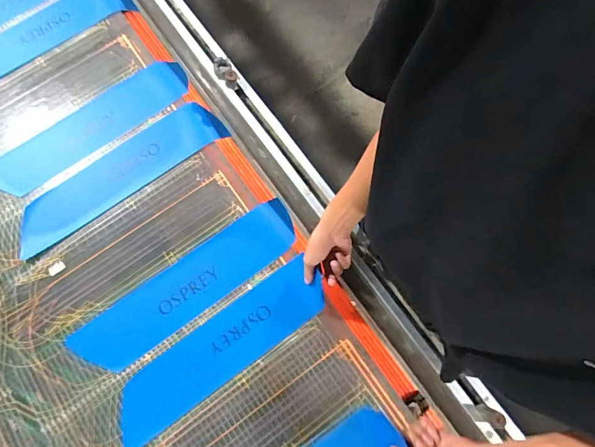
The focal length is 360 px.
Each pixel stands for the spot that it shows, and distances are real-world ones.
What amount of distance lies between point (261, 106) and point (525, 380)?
1.981ft

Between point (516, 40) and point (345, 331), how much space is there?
57.0 centimetres

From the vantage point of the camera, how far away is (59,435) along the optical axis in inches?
24.54

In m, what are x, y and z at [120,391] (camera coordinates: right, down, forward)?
(-0.320, 0.297, 0.643)

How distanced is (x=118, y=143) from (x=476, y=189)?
2.210ft

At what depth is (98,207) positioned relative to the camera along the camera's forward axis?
69.1cm

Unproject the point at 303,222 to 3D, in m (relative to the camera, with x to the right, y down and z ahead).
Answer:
(0.007, -0.005, 0.717)

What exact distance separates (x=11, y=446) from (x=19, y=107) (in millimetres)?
655

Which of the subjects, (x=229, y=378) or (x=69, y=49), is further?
(x=69, y=49)

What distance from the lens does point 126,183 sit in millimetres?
699

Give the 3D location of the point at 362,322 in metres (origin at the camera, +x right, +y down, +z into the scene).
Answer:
(0.158, 0.247, 0.980)

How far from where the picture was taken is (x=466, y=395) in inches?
26.77

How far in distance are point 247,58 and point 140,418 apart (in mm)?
1431

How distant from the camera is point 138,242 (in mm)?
689

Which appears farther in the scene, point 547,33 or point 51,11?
point 51,11

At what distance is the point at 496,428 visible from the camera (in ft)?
2.092

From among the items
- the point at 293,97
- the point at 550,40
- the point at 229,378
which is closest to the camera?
the point at 550,40

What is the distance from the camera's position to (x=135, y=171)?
70.5 centimetres

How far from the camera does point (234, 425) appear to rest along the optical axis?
2.146 ft

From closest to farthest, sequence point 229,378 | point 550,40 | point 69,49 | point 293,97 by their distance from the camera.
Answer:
point 550,40, point 229,378, point 69,49, point 293,97

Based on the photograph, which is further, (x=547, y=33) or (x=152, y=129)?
(x=152, y=129)

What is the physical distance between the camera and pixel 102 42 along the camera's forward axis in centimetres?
75.2

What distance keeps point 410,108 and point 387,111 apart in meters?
0.033
